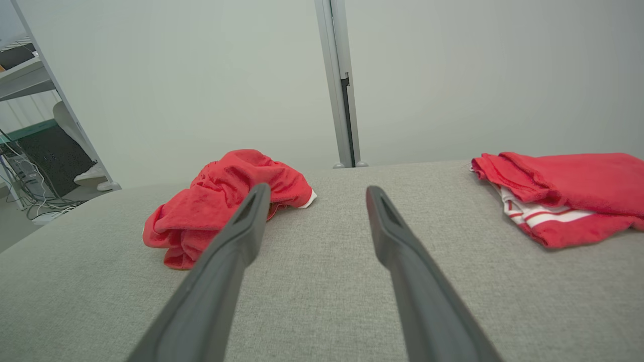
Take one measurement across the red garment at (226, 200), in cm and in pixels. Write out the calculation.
Actual size ≈ 18.3 cm
Endpoints: (145, 244), (290, 167)
Size in the image = √((290 - 145)² + (244 - 167)²) = 164 px
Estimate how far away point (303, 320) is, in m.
0.20
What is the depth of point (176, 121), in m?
0.81
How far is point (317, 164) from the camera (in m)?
0.78
